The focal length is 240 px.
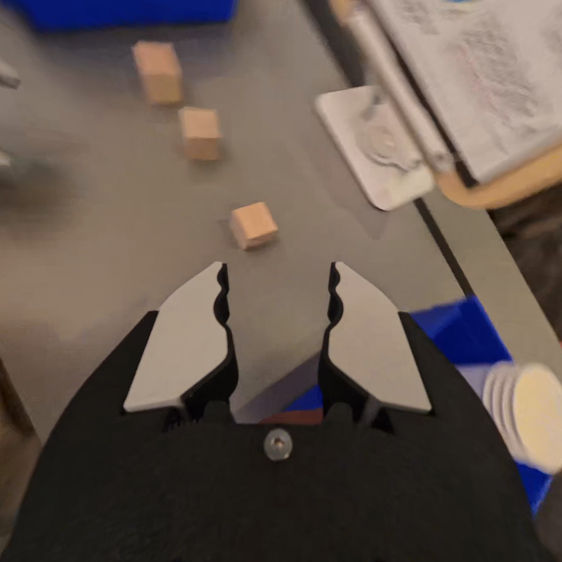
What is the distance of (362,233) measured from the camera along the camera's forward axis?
375 millimetres

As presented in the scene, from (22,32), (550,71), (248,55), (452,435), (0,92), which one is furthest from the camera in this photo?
(248,55)

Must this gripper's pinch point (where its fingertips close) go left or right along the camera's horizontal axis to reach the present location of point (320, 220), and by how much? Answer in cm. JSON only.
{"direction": "right", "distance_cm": 5.9}

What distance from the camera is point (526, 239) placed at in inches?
70.66

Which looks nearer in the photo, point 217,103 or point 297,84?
point 217,103

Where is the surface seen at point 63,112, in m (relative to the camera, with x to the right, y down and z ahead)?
(-0.248, -0.192, 0.269)

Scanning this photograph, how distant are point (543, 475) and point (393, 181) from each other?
432mm

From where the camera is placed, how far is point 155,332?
0.080 meters

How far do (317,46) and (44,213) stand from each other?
50.9 cm

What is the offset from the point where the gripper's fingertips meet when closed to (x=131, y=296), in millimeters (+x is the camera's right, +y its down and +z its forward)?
(-160, 26, 110)

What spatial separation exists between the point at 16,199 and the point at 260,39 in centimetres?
42.0

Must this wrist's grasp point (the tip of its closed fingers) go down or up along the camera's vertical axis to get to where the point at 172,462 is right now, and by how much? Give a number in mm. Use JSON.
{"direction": "down", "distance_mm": 45}

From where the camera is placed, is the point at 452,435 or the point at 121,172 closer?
the point at 452,435

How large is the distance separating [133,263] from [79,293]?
57 mm

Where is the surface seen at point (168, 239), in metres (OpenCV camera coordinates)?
(-0.132, -0.049, 0.278)

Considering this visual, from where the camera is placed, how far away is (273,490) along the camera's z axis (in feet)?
0.141

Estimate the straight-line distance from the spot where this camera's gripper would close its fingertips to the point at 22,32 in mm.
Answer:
428

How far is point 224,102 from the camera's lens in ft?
1.121

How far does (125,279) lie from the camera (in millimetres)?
255

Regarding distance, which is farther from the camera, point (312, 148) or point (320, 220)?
point (312, 148)

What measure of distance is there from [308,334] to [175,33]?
467 mm

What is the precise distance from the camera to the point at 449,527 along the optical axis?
3.9cm

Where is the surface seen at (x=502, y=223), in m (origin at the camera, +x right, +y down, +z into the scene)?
(1.105, -0.287, 1.177)

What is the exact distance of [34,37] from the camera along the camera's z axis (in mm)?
276

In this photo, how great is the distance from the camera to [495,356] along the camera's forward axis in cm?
28.7

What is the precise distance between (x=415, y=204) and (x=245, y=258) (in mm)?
334

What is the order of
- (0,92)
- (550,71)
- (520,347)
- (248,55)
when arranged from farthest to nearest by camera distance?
(520,347) → (248,55) → (0,92) → (550,71)
